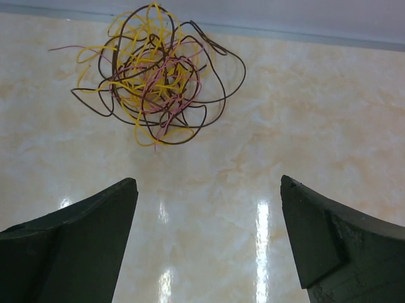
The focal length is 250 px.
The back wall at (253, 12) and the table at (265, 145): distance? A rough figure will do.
16 centimetres.

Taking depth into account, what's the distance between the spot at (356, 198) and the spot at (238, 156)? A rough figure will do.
16 centimetres.

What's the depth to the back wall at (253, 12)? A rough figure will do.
29 centimetres.

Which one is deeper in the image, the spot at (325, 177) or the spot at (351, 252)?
The spot at (325, 177).

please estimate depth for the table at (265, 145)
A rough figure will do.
30 centimetres.

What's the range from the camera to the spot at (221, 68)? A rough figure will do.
30 centimetres.

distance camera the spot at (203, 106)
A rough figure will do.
29 centimetres.

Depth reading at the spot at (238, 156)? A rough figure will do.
29 centimetres.

